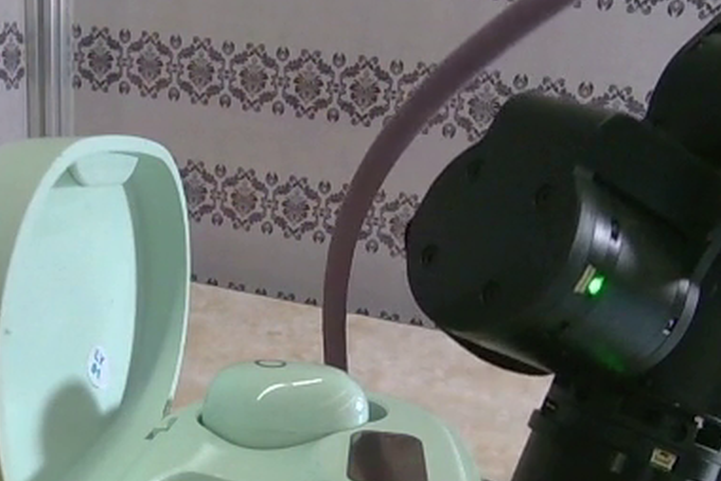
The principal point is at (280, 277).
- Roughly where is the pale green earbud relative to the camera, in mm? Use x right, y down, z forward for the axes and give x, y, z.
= (-1, 15, 90)
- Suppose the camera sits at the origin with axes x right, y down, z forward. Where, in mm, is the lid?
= (-25, 2, 82)
